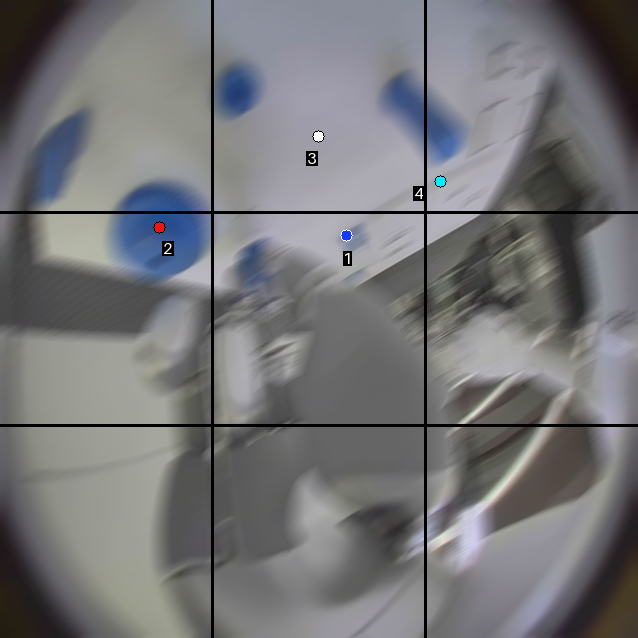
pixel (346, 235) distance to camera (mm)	178
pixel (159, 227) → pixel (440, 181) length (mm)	232
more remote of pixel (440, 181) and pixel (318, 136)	pixel (440, 181)
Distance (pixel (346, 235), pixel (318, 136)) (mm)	103
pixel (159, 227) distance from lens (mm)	69
